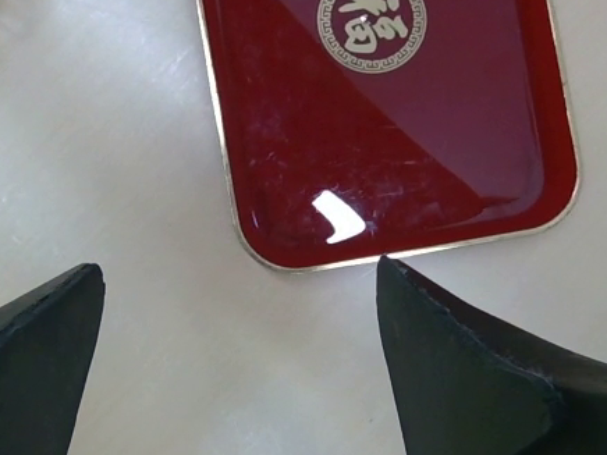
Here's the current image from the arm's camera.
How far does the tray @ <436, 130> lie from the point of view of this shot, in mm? 282 mm
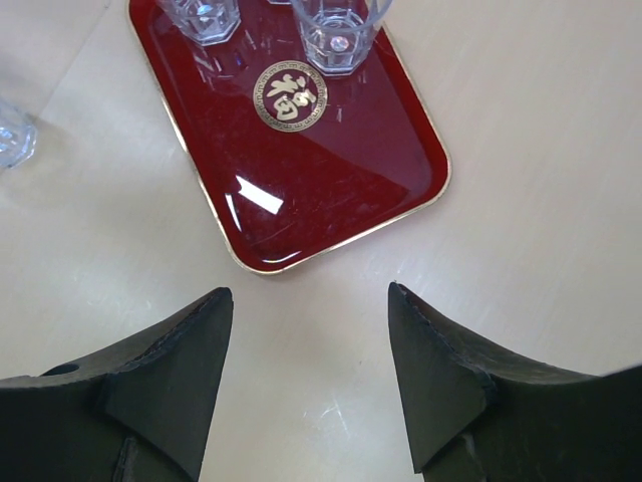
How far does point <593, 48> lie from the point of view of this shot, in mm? 302 mm
